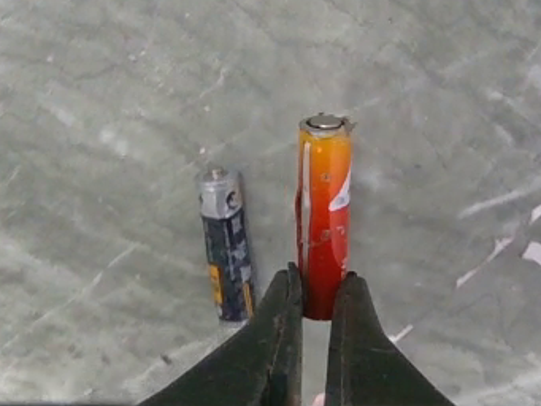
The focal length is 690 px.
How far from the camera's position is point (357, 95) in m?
0.15

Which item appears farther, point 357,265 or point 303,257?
point 357,265

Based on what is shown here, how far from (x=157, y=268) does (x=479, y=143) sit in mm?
85

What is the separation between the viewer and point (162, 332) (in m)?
0.18

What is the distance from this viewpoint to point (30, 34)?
15.6cm

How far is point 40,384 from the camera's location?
0.645 ft

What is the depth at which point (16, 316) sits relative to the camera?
7.39 inches

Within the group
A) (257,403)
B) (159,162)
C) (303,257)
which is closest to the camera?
(257,403)

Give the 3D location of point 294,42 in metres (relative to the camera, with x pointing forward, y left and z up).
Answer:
(0.150, -0.006, 0.035)

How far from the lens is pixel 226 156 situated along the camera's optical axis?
16.2 cm

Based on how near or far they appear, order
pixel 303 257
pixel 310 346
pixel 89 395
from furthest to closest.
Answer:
pixel 89 395 > pixel 303 257 > pixel 310 346

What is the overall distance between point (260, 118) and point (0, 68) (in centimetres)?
5.9

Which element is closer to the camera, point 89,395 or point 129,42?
point 129,42

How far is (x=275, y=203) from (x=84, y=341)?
0.07 metres

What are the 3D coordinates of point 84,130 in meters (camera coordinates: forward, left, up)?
(0.164, 0.042, 0.017)

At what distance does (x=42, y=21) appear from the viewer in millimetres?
155

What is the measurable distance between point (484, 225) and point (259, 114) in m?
0.06

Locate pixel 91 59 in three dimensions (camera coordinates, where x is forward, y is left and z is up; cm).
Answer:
(15.7, 3.9, 3.2)

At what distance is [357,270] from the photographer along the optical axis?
170 millimetres

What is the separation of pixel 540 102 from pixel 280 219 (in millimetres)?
66

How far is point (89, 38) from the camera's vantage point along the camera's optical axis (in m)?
0.15

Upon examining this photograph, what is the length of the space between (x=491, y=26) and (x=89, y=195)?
0.10 m

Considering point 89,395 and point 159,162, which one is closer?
point 159,162
